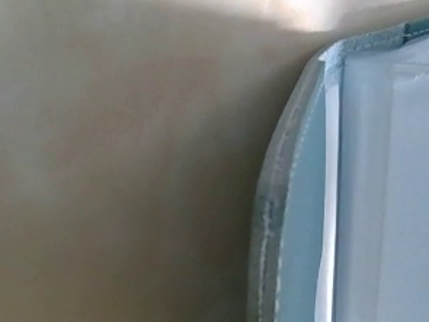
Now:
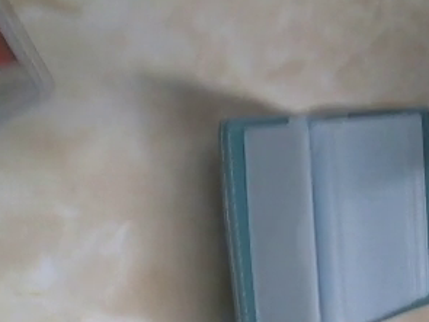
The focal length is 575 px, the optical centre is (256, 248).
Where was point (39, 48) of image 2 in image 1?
out of view
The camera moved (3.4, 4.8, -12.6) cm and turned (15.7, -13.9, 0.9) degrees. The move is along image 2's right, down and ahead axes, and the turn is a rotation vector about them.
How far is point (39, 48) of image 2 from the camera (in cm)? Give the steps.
Same point in image 1: out of view, so can't triangulate
Estimated depth ≈ 18.6 cm
